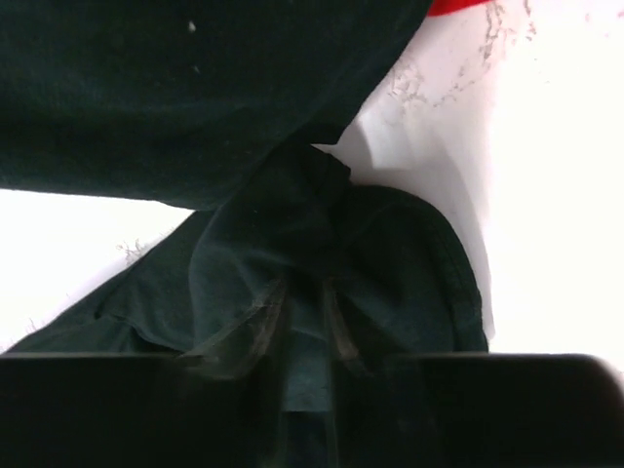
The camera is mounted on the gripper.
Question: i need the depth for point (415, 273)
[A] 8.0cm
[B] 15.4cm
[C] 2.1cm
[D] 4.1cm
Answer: [B]

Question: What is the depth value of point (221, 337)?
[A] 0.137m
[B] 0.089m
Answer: [B]

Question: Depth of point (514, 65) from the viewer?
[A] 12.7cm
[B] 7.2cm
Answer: [A]

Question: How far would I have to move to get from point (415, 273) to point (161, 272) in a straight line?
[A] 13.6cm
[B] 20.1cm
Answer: [A]

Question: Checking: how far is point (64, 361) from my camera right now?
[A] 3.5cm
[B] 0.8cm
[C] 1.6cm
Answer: [A]

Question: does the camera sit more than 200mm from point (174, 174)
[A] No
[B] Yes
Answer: [A]

